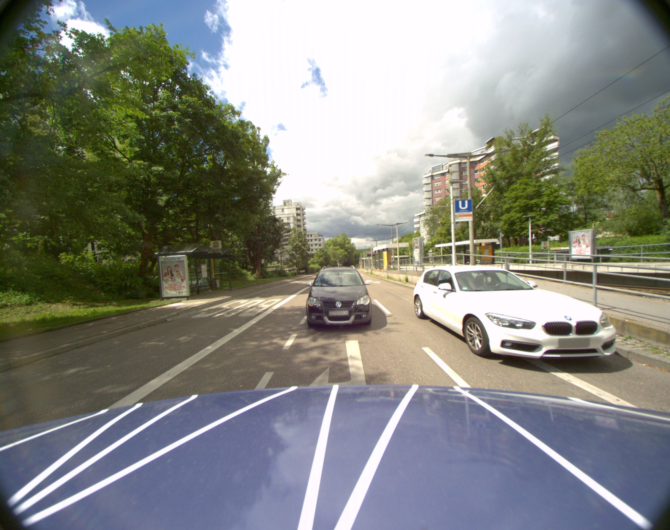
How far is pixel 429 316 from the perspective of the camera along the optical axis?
18.6 feet

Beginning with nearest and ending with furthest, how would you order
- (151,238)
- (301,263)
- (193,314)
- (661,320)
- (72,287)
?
(661,320), (193,314), (72,287), (151,238), (301,263)

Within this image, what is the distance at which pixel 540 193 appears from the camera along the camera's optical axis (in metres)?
39.1

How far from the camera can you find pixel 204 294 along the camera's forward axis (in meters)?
15.0

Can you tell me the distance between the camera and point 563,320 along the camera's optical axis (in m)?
3.24

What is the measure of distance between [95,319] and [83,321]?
30cm

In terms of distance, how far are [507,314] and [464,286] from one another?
118 inches

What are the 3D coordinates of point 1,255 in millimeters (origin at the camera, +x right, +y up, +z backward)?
(-10152, 365, -7145)

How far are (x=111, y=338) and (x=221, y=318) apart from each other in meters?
2.86

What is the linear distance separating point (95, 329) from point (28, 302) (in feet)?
21.2

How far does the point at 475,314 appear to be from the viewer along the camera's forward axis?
12.4 ft

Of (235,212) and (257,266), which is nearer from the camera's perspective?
(235,212)

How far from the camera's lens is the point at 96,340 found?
5.61 metres

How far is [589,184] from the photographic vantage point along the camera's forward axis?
24045 mm

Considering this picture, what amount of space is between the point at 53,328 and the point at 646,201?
51746 millimetres

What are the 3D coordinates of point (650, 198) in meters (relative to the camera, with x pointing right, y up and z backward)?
(37.77, 8.27, -28.30)

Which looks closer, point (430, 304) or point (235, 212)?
point (430, 304)

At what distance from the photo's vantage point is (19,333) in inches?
253

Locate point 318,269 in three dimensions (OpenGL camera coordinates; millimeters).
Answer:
(-4977, -584, -66596)

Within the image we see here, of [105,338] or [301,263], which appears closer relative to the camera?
[105,338]

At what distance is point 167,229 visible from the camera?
17.4 m

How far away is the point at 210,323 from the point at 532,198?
177 ft

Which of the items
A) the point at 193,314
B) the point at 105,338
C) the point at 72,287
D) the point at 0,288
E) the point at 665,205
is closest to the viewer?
the point at 105,338
